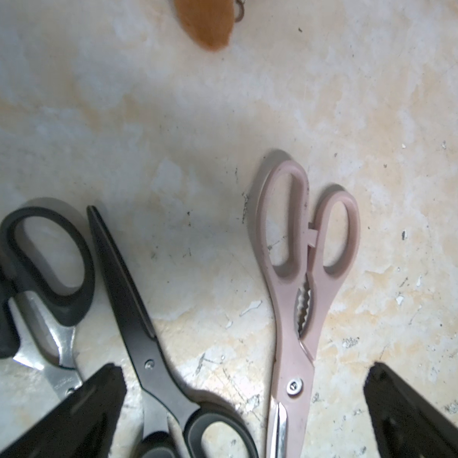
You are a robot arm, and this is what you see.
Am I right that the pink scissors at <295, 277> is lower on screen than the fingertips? no
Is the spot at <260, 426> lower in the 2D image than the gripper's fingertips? yes
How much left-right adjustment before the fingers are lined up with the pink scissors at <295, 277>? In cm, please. right 2.6 cm
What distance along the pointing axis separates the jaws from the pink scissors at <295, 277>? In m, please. 0.061 m
